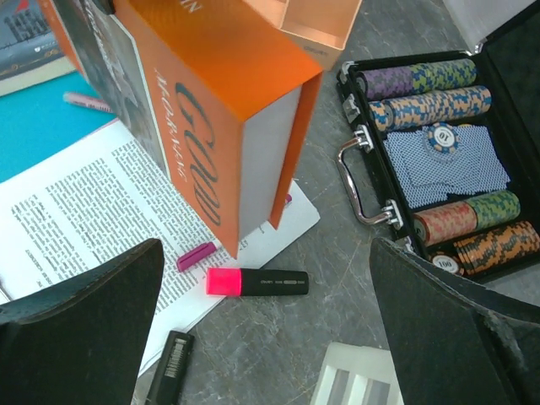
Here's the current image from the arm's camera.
Q1. Is it the case that the surface at (465, 18) is closer to the camera than the surface at (208, 110)? Yes or no?
A1. no

Q2. Is it the case that the surface at (11, 359) is closer to the camera than the surface at (523, 89)? Yes or no?
A2. yes

Q3. Is it the case that the surface at (392, 66) is closer to the camera than the surface at (259, 111)? Yes or no?
A3. no

Q4. How far back from the lens is the surface at (288, 251) (m)? Digits only.
A4. 0.399

Q5. how far the surface at (208, 110) from the surface at (523, 89)
(in m) Digits only.
A5. 0.497

